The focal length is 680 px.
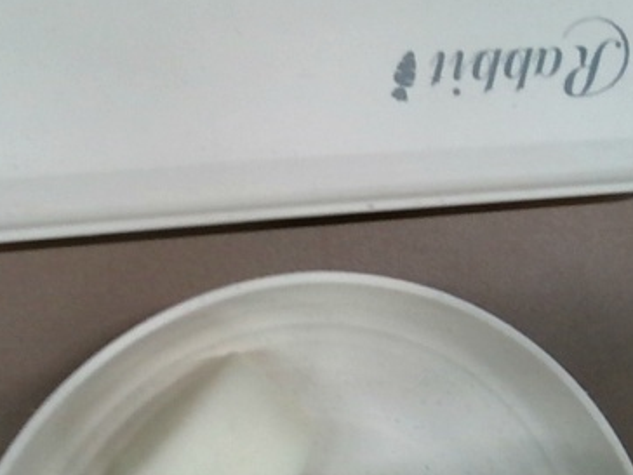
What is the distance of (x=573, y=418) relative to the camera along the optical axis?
19.2cm

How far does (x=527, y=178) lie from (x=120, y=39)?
0.135 metres

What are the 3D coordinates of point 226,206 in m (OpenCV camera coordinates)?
(-0.027, -0.009, 0.204)

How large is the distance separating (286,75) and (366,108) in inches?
1.07

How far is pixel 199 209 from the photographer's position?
202 millimetres

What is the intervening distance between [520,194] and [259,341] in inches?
3.71

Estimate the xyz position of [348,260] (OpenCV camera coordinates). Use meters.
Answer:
(0.010, 0.007, 0.212)

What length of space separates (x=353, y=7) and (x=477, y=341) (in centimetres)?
11.1

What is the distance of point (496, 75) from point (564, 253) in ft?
0.204

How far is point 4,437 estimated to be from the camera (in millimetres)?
185

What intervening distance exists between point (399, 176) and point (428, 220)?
0.017 meters

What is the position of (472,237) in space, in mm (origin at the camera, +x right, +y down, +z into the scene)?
(50, 0, 221)

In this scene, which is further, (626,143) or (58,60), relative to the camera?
(626,143)

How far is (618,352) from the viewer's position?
0.741 ft

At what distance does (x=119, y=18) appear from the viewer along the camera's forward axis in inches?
8.02

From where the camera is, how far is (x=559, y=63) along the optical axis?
9.13 inches

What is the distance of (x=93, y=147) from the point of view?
19.7 centimetres

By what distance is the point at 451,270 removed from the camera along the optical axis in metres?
0.218

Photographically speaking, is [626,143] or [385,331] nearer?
[385,331]

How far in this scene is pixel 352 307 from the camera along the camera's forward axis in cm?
18.8

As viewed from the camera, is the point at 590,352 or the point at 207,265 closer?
the point at 207,265
